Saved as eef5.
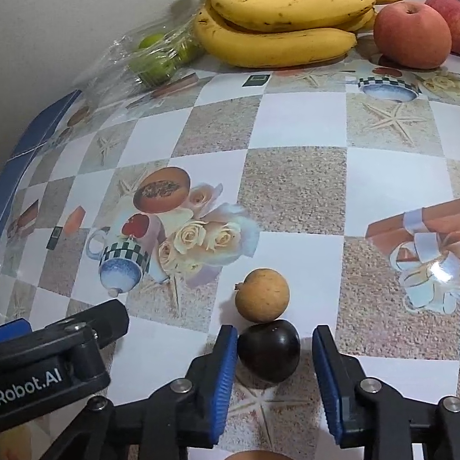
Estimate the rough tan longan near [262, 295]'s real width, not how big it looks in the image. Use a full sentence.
The rough tan longan near [262, 295] measures 1.0 inches across.
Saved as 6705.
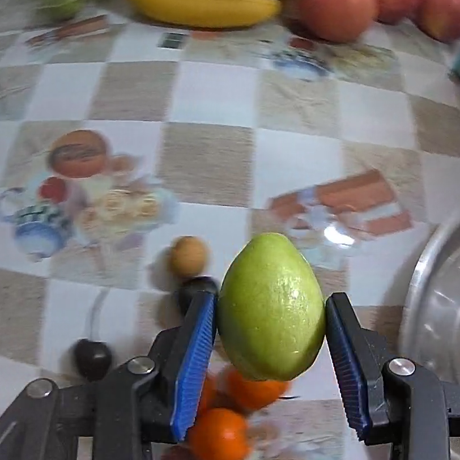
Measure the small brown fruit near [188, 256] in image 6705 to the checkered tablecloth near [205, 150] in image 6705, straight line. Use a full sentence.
Measured in 3D, the distance from the small brown fruit near [188, 256] in image 6705 to the checkered tablecloth near [205, 150] in image 6705 is 3.3 inches.
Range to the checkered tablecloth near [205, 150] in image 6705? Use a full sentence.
The distance between the lens and the checkered tablecloth near [205, 150] in image 6705 is 9.6 inches.
